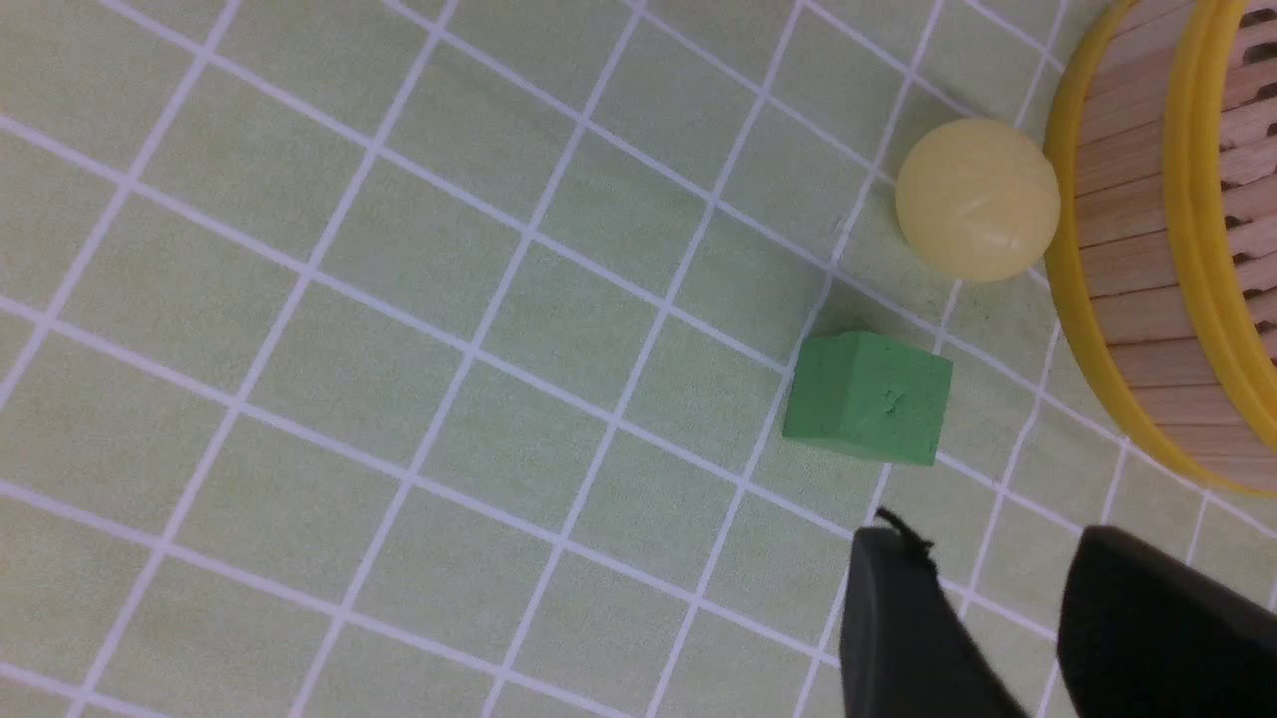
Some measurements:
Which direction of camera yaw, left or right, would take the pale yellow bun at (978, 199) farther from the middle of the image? Left
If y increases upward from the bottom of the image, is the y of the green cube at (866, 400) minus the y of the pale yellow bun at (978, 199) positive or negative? Negative
